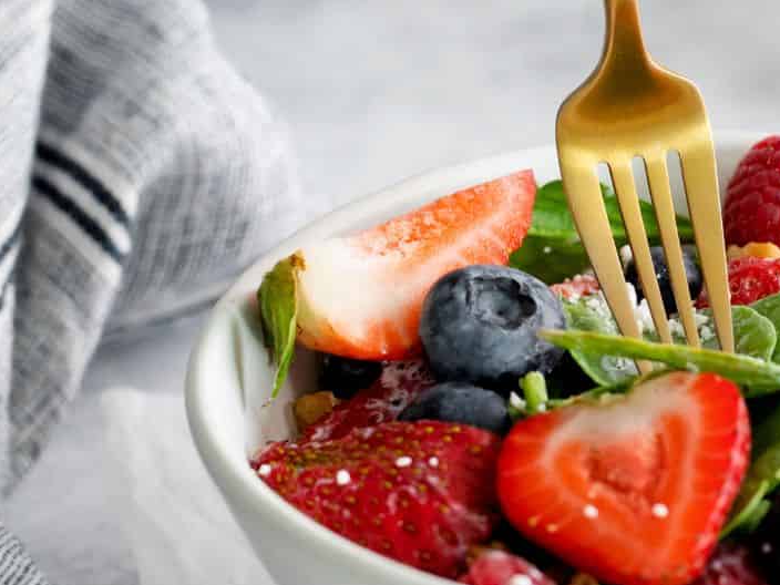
1. Camera distance of the surface at (618, 532) (cm)? Just the number.
38.7
2. Estimate the camera's range to the blueberry near (490, 327). Answer in cm. Just the number.
42.1
3. camera to the gold fork near (626, 68) distance pls
Answer in cm. Just the number.
44.1
4. Which is farther from the spot the photo was taken from, the surface at (246, 160) or the surface at (652, 552)?
surface at (246, 160)
5. Give me the depth of the surface at (779, 303). Answer in cm. Just the number.
43.5
